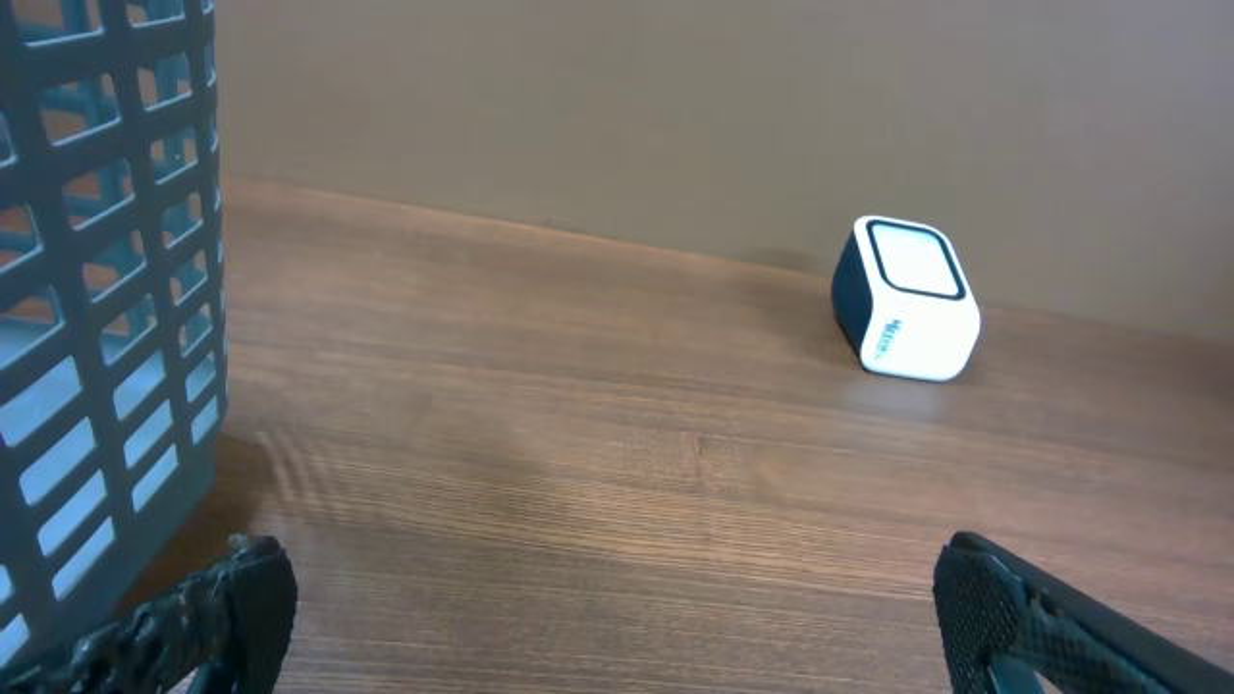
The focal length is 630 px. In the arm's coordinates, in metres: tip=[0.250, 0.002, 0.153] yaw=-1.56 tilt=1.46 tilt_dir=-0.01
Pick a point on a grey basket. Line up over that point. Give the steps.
Grey basket: at (112, 346)
Spot straight below the gripper: below the picture
Gap right in the picture ≈ -0.155 m
Gap up in the picture ≈ 0.106 m
Picture right, in the arm's axes = (cos(yaw), sin(yaw)) = (cos(-1.56), sin(-1.56)) = (0.011, -1.000)
Picture up, in the arm's axes = (-sin(yaw), cos(yaw)) = (1.000, 0.011)
Move = gap right · picture right + gap up · picture up = -0.155 · (0.011, -1.000) + 0.106 · (1.000, 0.011) = (0.104, 0.156) m
Goal = tip + move = (0.250, 0.002) + (0.104, 0.156) = (0.354, 0.158) m
Length of the move = √(0.104² + 0.156²) = 0.187 m
Lined up already (within 0.02 m)? 0.187 ≥ 0.02, so no
